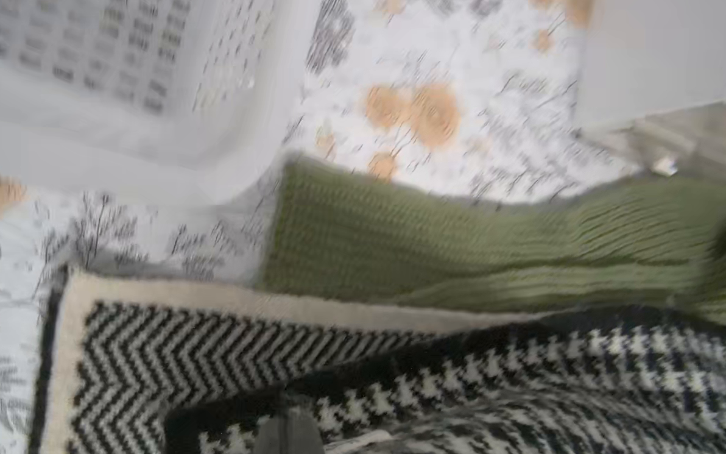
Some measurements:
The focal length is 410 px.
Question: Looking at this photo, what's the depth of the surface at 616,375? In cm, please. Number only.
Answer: 26.1

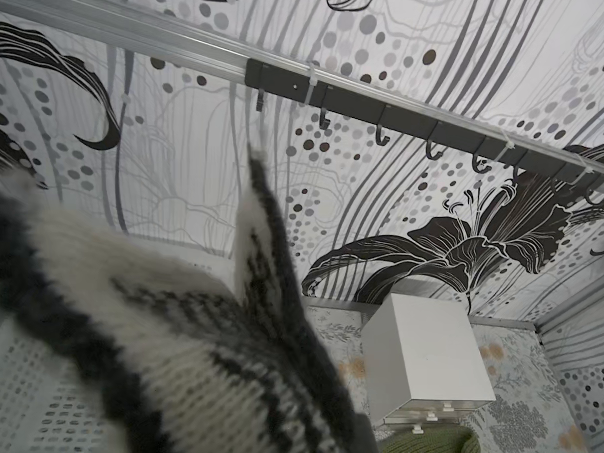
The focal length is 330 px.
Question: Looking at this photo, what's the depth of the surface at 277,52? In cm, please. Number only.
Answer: 37.2

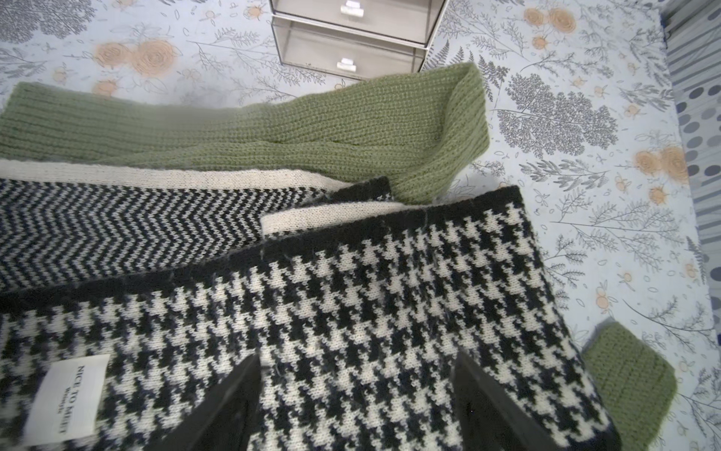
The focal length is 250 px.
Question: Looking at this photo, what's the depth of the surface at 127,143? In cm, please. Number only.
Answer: 24.7

